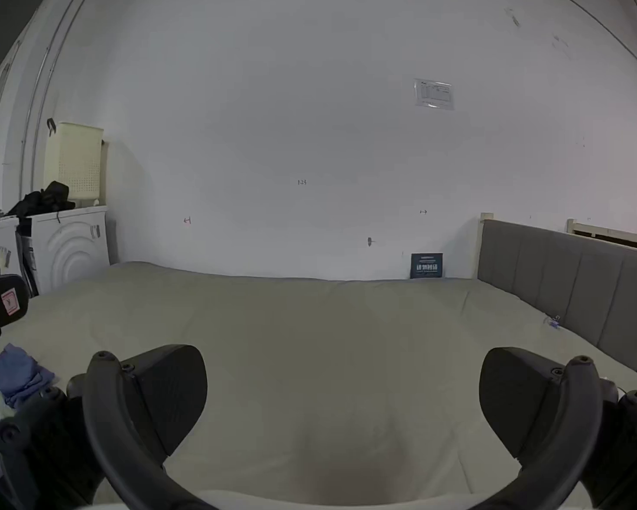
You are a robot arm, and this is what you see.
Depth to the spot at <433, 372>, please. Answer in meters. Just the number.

0.491

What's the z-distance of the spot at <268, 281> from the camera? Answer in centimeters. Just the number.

115.6

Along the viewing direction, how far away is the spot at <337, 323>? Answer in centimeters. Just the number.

75.6

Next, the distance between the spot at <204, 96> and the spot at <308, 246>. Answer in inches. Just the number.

39.8

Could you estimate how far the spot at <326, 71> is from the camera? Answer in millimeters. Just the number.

1022

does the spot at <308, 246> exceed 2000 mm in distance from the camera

nope

